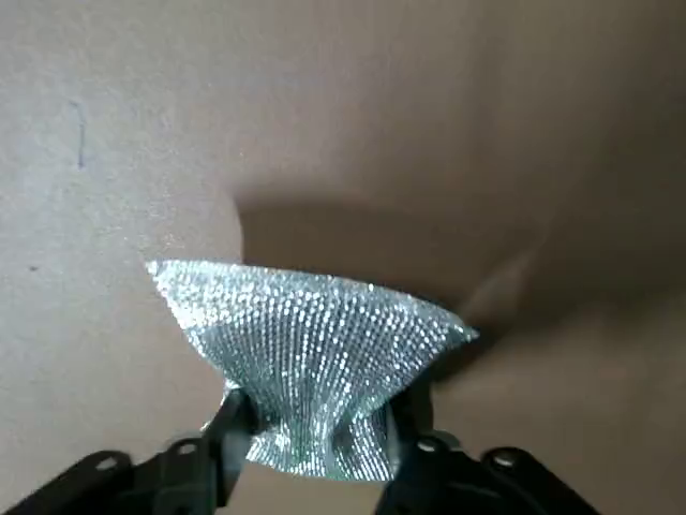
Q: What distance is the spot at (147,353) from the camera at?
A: 168 millimetres
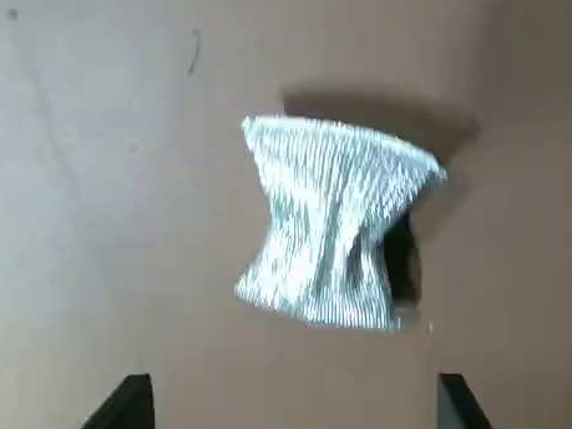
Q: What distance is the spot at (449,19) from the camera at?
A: 199 millimetres
